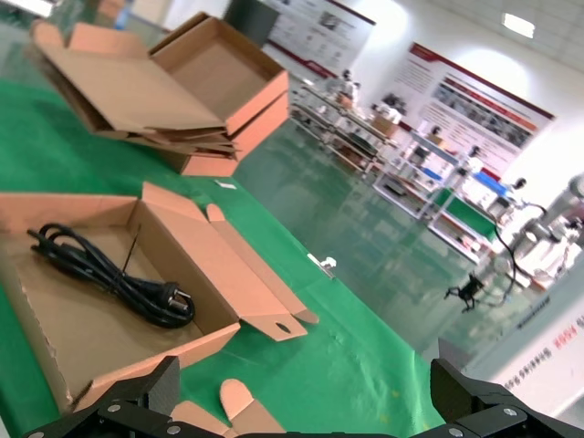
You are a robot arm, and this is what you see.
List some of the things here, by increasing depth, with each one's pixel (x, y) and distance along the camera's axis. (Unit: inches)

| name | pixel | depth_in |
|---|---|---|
| open cardboard box | [84, 341] | 13.8 |
| open cardboard box | [245, 413] | 14.9 |
| black power cable | [163, 305] | 15.7 |
| open cardboard box | [205, 79] | 30.4 |
| metal shelf rack | [443, 213] | 177.0 |
| ceiling light | [524, 27] | 183.9 |
| metal shelf rack | [417, 201] | 190.5 |
| metal shelf rack | [339, 130] | 199.2 |
| wall poster | [470, 110] | 205.1 |
| wall poster | [325, 37] | 232.7 |

